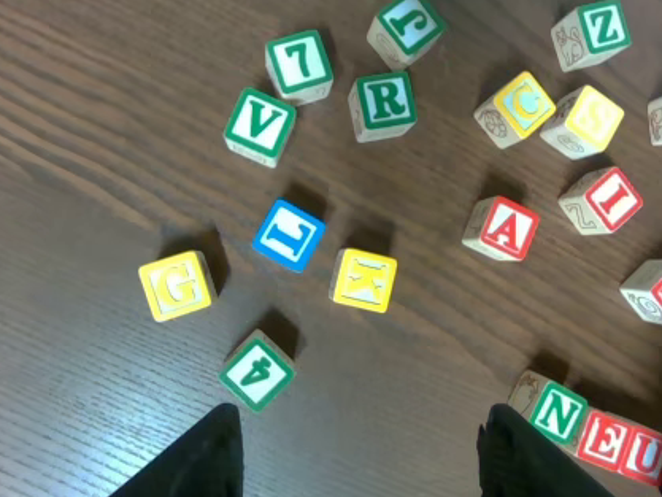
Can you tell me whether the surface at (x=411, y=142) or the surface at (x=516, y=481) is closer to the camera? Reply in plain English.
Of the surface at (x=411, y=142) and the surface at (x=516, y=481), the lower depth value goes to the surface at (x=516, y=481).
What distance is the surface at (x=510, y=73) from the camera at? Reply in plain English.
From the lens, the surface at (x=510, y=73) is about 0.322 metres away.
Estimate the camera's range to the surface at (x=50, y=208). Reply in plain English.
The estimated depth of the surface at (x=50, y=208) from the camera is 0.291 metres.
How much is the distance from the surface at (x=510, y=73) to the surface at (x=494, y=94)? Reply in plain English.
The segment joining the surface at (x=510, y=73) and the surface at (x=494, y=94) has a length of 0.040 metres.
